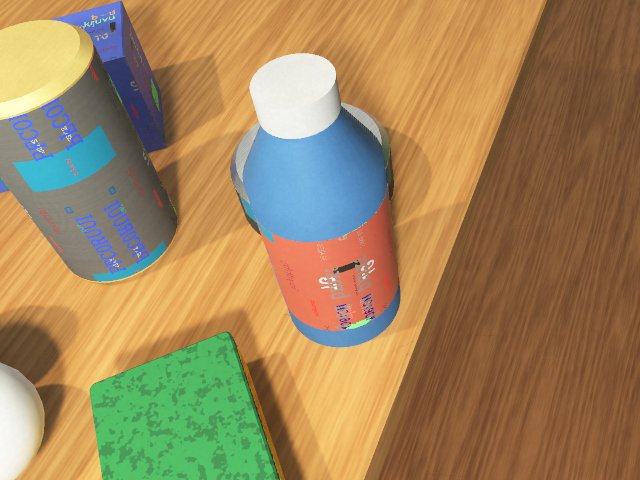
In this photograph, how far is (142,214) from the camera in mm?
340

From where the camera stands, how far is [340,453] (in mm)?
284

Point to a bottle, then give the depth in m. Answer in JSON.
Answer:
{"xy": [321, 204], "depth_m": 0.243}

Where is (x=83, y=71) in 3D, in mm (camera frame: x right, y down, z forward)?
(-98, -70, 282)

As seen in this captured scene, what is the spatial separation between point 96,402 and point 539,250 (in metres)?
0.92

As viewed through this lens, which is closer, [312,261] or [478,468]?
[312,261]

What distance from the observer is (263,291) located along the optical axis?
1.127ft

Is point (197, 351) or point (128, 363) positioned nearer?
point (197, 351)

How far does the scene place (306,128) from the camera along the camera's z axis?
0.750ft

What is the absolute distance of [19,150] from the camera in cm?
28.4

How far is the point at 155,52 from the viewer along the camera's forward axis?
494 mm

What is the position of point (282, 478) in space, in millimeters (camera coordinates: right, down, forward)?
(-15, 94, 268)

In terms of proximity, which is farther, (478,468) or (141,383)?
(478,468)

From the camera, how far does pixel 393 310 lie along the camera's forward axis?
0.32 metres

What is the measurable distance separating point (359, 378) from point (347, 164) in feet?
0.36

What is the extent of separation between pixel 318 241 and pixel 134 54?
0.21 m

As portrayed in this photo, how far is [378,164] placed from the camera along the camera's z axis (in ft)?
0.83

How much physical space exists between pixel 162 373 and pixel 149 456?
0.04 meters
